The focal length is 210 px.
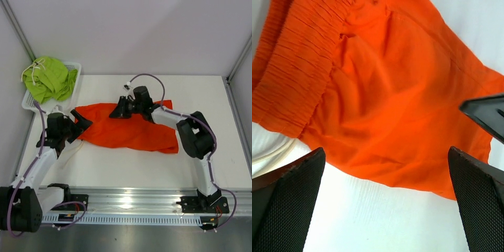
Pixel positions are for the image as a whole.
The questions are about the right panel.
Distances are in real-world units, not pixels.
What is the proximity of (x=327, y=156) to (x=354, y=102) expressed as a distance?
0.069 metres

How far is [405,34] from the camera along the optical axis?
10.65 inches

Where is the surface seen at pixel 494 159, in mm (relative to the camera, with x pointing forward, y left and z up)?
(560, -330, -94)

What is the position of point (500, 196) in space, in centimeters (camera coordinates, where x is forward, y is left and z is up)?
(7.8, -4.8, -2.8)

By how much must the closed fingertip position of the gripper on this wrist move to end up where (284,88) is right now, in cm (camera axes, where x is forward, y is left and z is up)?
(3.7, 8.9, 5.0)

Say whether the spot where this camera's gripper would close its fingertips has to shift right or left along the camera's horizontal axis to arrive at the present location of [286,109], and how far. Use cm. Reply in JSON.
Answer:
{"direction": "left", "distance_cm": 8.9}

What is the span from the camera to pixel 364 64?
23.5 centimetres

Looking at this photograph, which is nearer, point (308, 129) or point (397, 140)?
point (308, 129)

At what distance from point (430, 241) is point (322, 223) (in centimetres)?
26.6

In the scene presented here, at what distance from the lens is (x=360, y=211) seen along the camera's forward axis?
291 mm

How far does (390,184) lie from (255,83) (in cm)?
21.2

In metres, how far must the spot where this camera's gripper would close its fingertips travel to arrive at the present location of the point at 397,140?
0.149

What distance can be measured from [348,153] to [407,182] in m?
0.127

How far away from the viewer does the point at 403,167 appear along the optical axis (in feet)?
1.016

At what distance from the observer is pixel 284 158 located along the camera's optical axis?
0.709 ft

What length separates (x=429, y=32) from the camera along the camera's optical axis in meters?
0.303

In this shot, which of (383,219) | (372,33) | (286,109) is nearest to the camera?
(286,109)

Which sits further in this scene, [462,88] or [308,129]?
[462,88]

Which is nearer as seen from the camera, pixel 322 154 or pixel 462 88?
pixel 322 154

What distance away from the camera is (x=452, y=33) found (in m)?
0.340

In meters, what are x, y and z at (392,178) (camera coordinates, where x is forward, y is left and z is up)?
(0.300, -0.021, -0.077)

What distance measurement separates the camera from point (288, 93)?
18.9 centimetres

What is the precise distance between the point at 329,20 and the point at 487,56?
40.5 centimetres

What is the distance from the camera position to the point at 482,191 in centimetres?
9.2

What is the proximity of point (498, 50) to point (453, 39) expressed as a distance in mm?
224

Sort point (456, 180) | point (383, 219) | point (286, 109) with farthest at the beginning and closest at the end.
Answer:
1. point (383, 219)
2. point (286, 109)
3. point (456, 180)

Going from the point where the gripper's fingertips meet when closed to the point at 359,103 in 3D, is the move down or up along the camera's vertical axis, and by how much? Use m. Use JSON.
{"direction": "up", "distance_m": 0.043}
